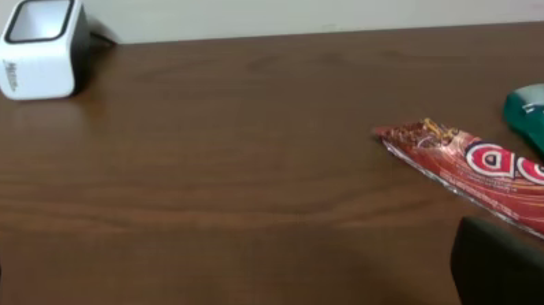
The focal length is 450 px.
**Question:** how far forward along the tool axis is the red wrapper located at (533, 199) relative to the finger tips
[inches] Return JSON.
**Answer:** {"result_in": 6.4}

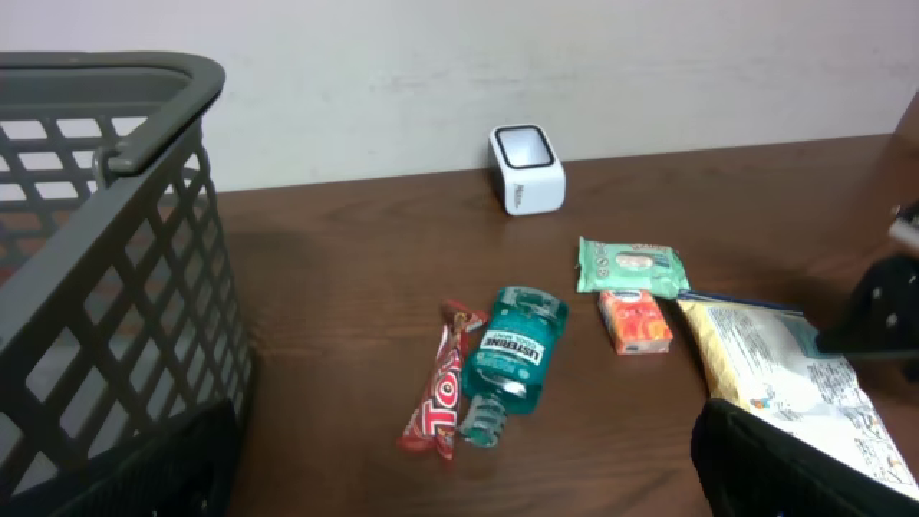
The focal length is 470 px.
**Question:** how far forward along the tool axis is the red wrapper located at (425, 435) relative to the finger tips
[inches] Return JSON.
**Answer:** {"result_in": 8.1}

